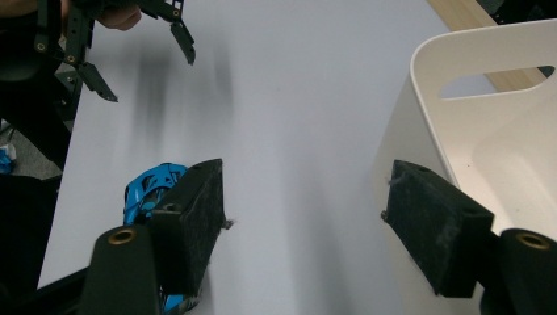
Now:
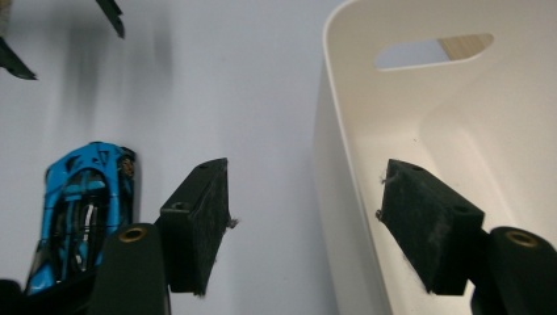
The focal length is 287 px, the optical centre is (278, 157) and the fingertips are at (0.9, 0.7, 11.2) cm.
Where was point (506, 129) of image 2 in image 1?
out of view
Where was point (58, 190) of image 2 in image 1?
[136, 207]
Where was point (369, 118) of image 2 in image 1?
[424, 143]
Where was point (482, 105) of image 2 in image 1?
[541, 133]
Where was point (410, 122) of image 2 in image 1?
[464, 148]
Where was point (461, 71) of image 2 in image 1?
[520, 100]
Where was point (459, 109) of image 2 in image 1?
[514, 137]
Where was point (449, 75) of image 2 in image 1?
[508, 104]
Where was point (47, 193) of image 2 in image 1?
[127, 209]
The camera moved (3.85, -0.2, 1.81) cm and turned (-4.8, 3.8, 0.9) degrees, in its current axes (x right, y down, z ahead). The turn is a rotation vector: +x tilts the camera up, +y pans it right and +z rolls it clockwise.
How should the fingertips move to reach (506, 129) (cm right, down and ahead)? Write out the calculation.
Same point in image 1: out of view, so can't triangulate
Depth by eye ≈ 23.9 cm
Right of the camera ≈ 19.3 cm
Down from the camera ≈ -2.4 cm
Offset = (right, down, depth) − fingertips = (19.3, -2.4, 23.9) − (0.9, 0.7, 11.2) = (18.4, -3.1, 12.7) cm
Between the fingers? no
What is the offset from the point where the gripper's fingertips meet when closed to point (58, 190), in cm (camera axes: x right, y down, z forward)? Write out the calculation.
Same point in image 1: (136, 207)
Lens distortion: small
With the camera's turn undone = (136, 207) rotated by (4.8, -3.8, -0.9) degrees = (114, 186)
Disparity in x = 114 − 58 = 56 px
Pixels from centre = 114 − 278 = -164 px
Depth = (focal length × move right − pixels from centre × move ahead) / disparity = (287 × 3.85 − (-164) × 1.81) / 56 = (1104.95 − (-296.84)) / 56 = 1401.79 / 56 = 25.0 cm
Right of the camera ≈ -19.4 cm
Down from the camera ≈ 3.0 cm
Offset = (right, down, depth) − fingertips = (-19.4, 3.0, 25.0) − (0.9, 0.7, 11.2) = (-20.3, 2.3, 13.8) cm
Between the fingers? no
